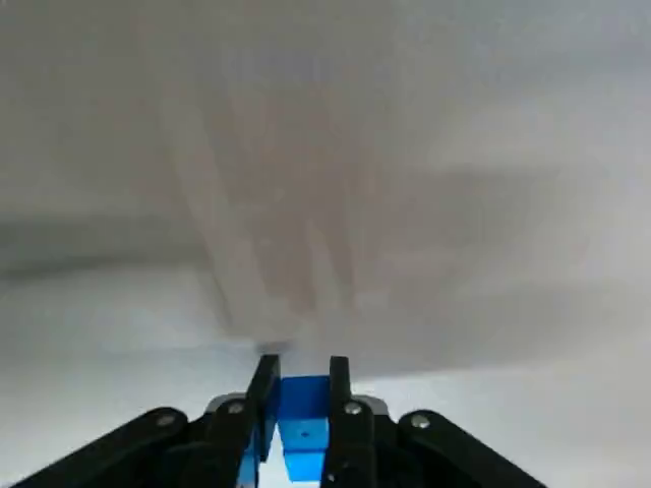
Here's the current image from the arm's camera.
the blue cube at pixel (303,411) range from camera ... 13.7cm
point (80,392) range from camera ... 19.5cm
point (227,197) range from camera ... 14.9cm
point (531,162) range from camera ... 14.4cm
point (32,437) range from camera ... 21.0cm
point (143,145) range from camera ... 14.1cm
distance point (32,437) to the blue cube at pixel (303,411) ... 17.2cm
